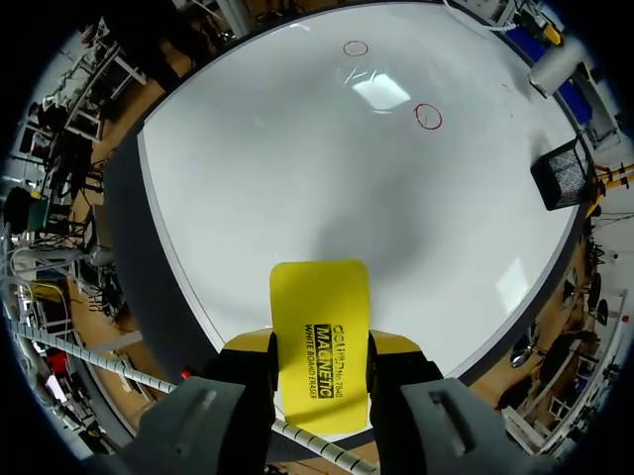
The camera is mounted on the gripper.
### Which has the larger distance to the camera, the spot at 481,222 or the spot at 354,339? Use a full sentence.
Depth comparison of the spot at 481,222 and the spot at 354,339: the farther is the spot at 481,222.

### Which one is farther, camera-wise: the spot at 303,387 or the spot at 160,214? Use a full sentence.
Of the spot at 303,387 and the spot at 160,214, the more remote from the camera is the spot at 160,214.

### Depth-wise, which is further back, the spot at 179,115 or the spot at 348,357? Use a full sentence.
Between the spot at 179,115 and the spot at 348,357, the one lying at greater depth is the spot at 179,115.

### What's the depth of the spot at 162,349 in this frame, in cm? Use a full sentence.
In this image, the depth of the spot at 162,349 is roughly 20.9 cm.

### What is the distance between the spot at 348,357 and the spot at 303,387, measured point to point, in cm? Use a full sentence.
The straight-line distance between the spot at 348,357 and the spot at 303,387 is 2.7 cm.

